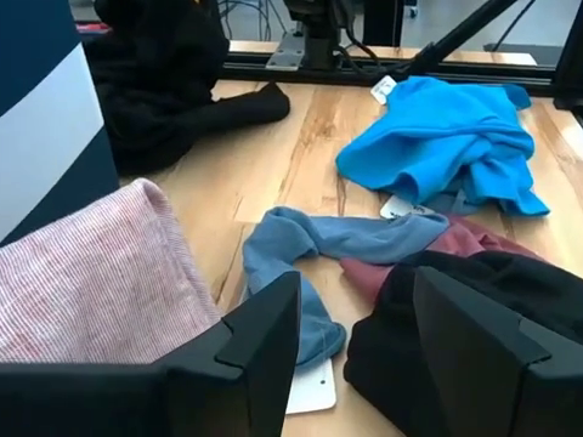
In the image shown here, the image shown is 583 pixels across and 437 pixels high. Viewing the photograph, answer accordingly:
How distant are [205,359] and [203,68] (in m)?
0.48

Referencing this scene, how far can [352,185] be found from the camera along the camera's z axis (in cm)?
41.7

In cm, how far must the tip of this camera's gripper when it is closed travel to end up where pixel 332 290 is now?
21.2

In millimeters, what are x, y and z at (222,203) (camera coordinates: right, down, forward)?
(-68, -15, 406)

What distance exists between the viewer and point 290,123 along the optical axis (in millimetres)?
524

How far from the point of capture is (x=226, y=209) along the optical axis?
0.40 meters

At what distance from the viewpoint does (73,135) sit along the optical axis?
30.4cm

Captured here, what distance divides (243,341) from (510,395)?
4.4 centimetres

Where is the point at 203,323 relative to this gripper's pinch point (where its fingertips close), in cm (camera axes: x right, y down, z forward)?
(-6.1, 2.9, 8.1)

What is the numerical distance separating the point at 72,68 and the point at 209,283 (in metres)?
0.19

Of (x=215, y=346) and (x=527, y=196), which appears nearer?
(x=215, y=346)

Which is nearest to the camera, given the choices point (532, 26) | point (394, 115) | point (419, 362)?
point (419, 362)

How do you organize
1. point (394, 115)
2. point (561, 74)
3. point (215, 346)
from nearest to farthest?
point (215, 346), point (394, 115), point (561, 74)

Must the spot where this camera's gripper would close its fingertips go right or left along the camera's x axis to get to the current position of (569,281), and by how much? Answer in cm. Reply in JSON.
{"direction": "right", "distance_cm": 14.0}

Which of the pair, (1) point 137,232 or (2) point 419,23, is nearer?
(1) point 137,232

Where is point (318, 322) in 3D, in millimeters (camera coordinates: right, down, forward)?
(19, 72, 273)

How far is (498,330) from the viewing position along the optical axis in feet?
0.22

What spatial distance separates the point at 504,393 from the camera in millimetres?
60

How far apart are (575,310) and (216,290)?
0.25 m

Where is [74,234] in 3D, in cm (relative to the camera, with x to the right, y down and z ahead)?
(-8.0, 0.6, 15.3)

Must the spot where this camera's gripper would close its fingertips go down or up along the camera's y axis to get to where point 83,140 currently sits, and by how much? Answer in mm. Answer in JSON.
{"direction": "up", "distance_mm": 81}

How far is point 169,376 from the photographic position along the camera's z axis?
0.126 ft

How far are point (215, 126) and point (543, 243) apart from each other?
0.36 meters

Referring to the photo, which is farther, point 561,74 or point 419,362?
point 561,74

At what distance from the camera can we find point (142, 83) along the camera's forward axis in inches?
18.00

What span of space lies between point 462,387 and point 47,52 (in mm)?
303

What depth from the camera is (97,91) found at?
16.96 inches
